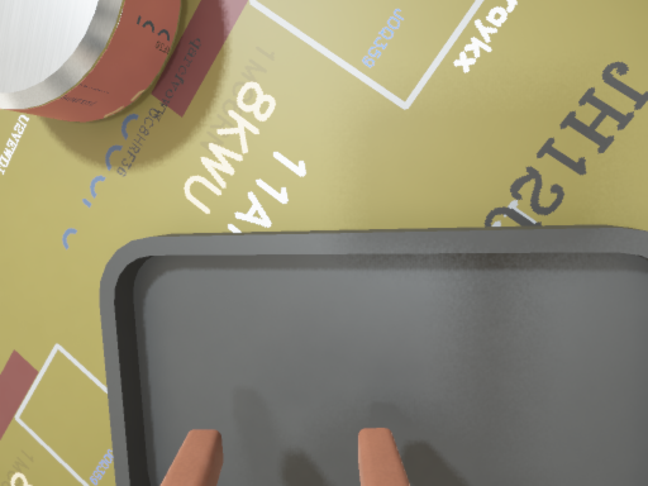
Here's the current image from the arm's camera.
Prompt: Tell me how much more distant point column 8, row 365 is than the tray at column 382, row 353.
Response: 0.048 metres

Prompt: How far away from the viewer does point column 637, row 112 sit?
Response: 0.125 metres

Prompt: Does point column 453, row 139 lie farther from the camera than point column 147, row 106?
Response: Nope

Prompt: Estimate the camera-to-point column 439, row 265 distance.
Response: 0.141 metres

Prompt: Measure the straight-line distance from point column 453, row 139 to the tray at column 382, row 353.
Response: 0.071 metres

